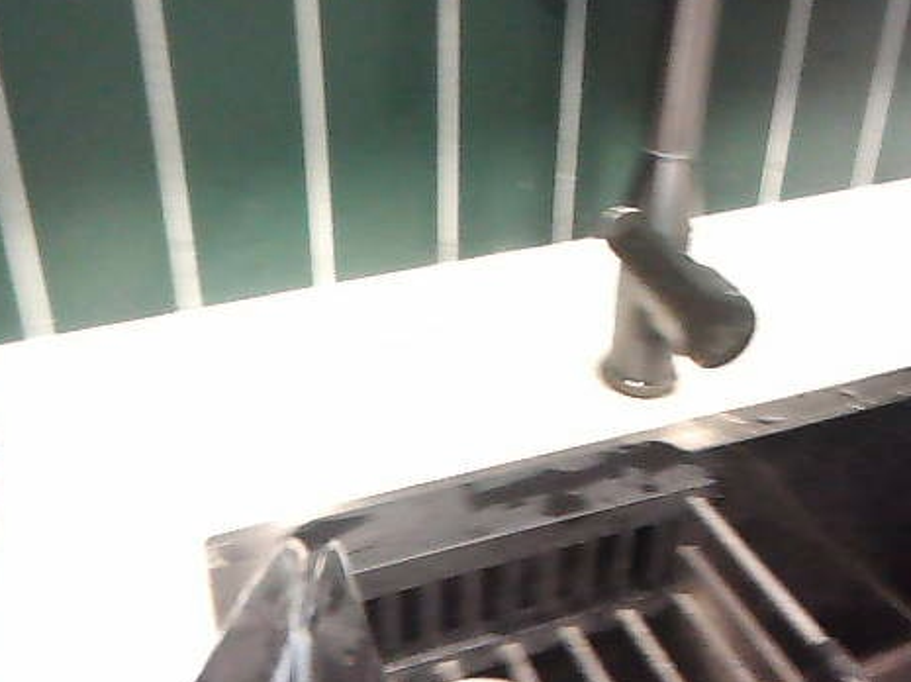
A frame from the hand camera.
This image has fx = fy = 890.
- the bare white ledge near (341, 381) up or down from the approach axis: Down.
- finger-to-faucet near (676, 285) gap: 34.9 cm.
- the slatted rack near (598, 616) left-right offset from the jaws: 10.8 cm to the right.
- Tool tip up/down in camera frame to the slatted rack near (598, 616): Down.
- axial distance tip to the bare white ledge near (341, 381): 35.0 cm.
